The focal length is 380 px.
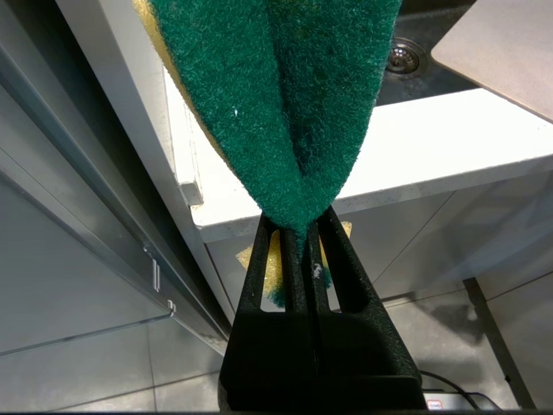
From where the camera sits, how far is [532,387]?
38.12 inches

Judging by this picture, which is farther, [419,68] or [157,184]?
[419,68]

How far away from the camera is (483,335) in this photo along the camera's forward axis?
1132mm

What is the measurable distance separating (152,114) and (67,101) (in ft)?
0.175

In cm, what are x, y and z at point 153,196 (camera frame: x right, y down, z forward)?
(-11.3, -0.9, 34.0)

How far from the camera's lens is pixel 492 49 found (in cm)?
44.7

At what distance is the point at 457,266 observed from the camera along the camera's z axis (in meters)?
0.905

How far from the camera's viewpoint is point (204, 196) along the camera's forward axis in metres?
0.350

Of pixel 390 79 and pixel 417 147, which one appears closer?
pixel 417 147

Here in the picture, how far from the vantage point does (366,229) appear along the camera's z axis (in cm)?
52.5

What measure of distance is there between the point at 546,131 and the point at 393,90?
0.358m

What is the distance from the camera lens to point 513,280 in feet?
3.087

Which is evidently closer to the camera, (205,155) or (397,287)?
(205,155)

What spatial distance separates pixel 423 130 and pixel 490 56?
138 millimetres

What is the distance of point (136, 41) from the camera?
0.214m

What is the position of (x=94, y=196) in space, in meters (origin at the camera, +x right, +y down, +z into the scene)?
(-0.124, -0.008, 0.252)

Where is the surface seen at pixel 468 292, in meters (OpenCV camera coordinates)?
(0.586, 0.260, 1.148)

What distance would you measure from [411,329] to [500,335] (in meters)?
0.233

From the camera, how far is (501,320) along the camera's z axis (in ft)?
3.354

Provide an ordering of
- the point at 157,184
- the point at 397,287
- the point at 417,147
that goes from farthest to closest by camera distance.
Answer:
1. the point at 397,287
2. the point at 417,147
3. the point at 157,184

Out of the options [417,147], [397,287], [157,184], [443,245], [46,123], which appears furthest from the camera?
[397,287]

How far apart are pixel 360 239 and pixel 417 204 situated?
0.346ft

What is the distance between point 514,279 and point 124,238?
3.184ft
